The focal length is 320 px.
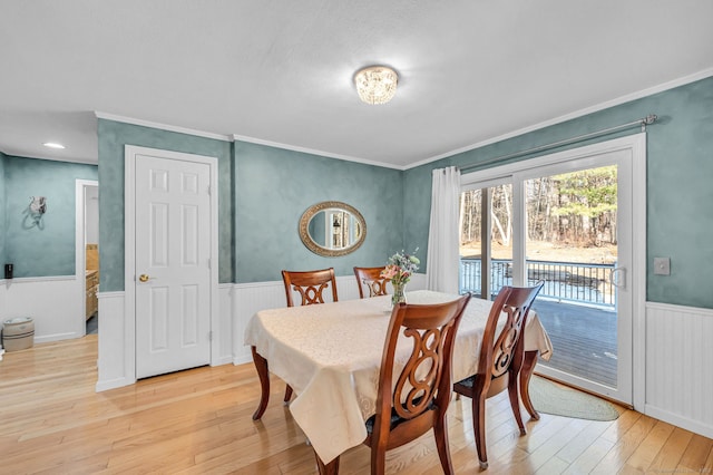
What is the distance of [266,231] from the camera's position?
3.59 m

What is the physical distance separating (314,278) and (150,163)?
6.34 ft

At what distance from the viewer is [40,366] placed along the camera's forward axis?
3.29 metres

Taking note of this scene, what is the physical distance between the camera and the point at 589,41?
1756mm

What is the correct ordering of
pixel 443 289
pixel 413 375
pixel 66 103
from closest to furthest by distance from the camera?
pixel 413 375, pixel 66 103, pixel 443 289

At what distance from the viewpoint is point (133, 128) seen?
116 inches

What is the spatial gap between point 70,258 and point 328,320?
4310mm

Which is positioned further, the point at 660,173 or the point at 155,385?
the point at 155,385

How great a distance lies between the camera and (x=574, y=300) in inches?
168

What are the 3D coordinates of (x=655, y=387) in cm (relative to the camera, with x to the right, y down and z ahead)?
(217, 109, 230)

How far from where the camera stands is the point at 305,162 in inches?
153

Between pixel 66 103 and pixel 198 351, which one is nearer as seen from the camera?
pixel 66 103

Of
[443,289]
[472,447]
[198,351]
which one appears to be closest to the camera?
[472,447]

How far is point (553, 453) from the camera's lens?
75.4 inches

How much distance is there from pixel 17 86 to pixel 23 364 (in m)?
2.88

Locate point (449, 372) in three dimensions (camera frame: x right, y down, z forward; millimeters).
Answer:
(459, 668, 1565)

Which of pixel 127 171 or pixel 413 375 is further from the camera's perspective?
pixel 127 171

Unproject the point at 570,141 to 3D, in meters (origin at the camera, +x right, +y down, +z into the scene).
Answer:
(1.86, -0.84, 2.76)

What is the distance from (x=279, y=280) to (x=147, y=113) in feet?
6.68

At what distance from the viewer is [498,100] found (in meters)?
2.50

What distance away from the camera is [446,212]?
12.8 ft

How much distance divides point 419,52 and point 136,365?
137 inches

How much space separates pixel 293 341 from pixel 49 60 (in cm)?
226
